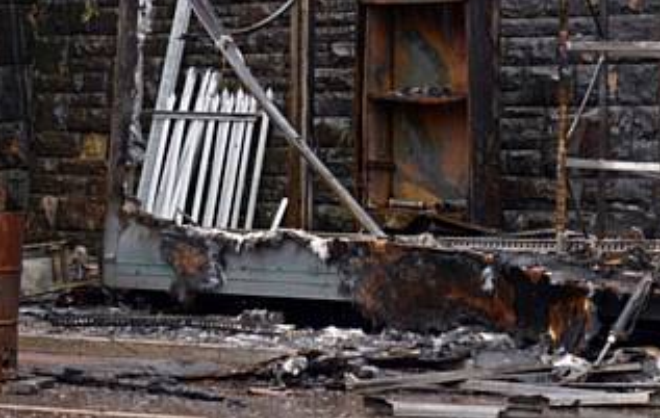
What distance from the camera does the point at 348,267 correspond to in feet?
41.2

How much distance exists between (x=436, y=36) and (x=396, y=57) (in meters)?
0.33

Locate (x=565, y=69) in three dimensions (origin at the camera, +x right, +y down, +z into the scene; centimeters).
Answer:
(144, -85, 1253)

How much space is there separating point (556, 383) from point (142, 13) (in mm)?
4516

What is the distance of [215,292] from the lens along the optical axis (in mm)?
13160

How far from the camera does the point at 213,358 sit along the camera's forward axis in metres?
11.9

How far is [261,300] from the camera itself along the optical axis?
13.4m

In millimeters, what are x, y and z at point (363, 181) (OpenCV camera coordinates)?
(237, -193, 14632)

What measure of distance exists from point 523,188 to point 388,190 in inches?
38.4

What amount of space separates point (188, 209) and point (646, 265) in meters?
4.39

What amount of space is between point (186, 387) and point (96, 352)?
1827 millimetres

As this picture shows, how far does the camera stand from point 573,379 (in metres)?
10.6

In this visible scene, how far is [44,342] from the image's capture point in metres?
12.6

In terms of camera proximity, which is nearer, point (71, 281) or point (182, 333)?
point (182, 333)

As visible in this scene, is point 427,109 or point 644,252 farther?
point 427,109

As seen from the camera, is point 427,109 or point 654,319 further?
point 427,109

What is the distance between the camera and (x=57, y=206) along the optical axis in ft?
57.3

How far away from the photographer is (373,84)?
48.3ft

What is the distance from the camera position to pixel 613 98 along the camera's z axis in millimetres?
14343

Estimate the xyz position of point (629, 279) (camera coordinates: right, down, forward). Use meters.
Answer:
(1.68, 0.40, 11.47)

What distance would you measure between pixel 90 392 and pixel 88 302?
3.58 meters
